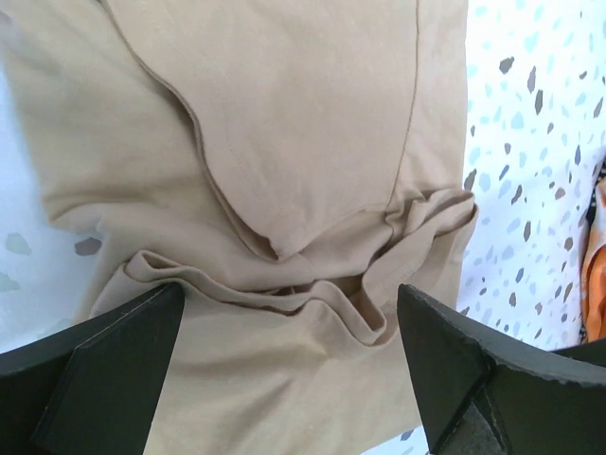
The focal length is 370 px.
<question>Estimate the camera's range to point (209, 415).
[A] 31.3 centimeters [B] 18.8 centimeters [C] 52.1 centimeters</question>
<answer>B</answer>
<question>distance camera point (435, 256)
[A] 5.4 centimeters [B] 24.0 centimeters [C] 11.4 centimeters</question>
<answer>B</answer>
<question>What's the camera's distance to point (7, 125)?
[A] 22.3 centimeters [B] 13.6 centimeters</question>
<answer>B</answer>
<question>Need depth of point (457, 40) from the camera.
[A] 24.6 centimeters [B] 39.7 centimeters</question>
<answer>A</answer>
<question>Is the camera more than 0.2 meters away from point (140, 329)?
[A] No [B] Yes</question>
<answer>A</answer>
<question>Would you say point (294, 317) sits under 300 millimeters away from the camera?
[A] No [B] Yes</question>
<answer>B</answer>
